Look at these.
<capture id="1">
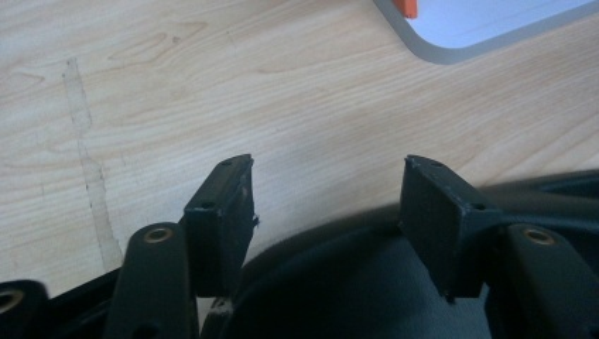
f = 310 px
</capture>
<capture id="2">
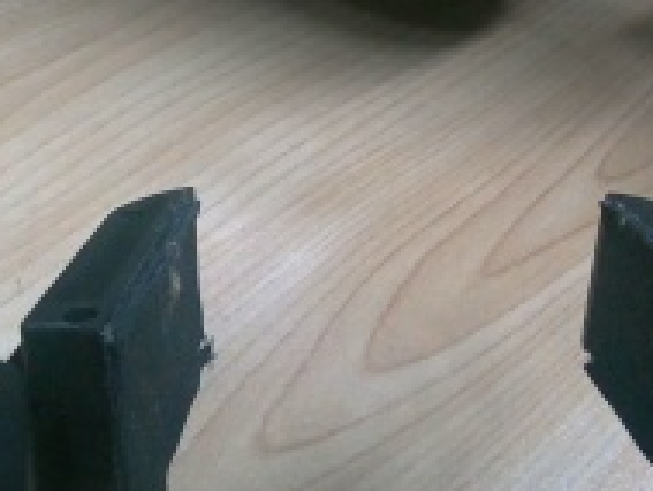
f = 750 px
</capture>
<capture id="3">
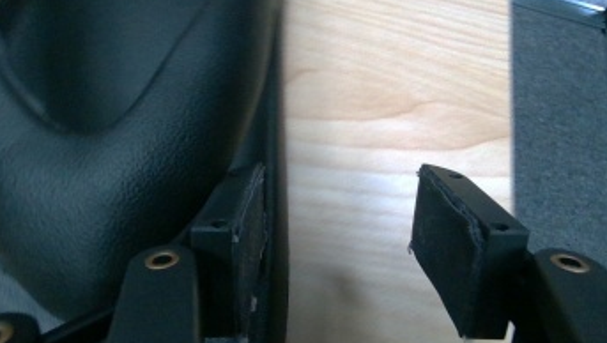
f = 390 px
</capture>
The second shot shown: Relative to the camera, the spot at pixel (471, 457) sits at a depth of 15.0 cm.
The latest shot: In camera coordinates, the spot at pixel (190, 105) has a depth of 9.0 cm.
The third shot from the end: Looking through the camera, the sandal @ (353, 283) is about 10.9 cm away.
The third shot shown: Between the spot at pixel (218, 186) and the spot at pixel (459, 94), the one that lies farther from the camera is the spot at pixel (459, 94).
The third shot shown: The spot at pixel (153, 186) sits 8.4 cm from the camera.
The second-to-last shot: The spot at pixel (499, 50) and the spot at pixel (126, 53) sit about 11.2 cm from each other.
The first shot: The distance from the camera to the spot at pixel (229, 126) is 16.2 cm.
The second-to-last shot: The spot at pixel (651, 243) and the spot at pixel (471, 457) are 7.6 cm apart.
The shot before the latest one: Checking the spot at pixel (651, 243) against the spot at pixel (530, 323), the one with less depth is the spot at pixel (651, 243).
